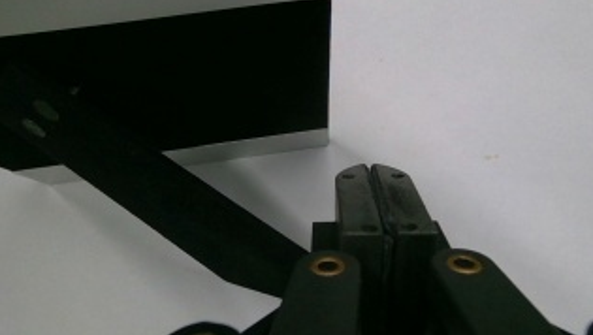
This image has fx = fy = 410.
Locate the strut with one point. <170, 206>
